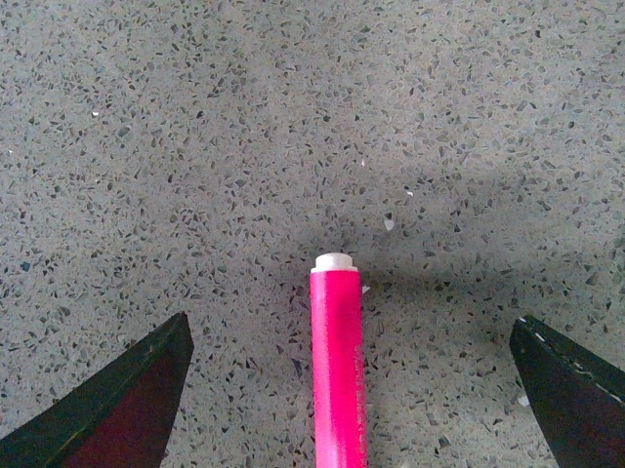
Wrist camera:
Query: what depth is the pink pen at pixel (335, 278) at
Result: About 11.7 cm
